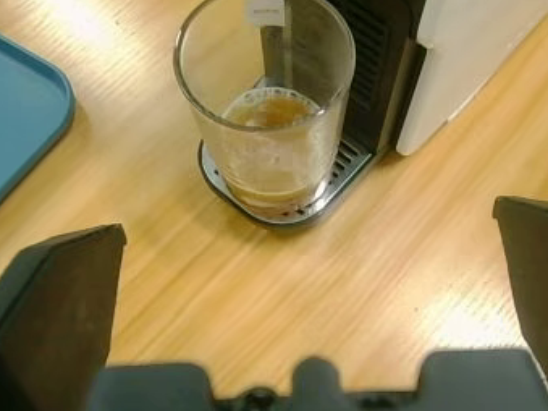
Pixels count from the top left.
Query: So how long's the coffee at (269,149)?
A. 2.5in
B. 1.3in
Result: A. 2.5in
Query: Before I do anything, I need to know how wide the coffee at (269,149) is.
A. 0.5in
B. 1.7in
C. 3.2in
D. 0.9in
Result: B. 1.7in
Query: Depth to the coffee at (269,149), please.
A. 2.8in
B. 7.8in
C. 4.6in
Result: B. 7.8in
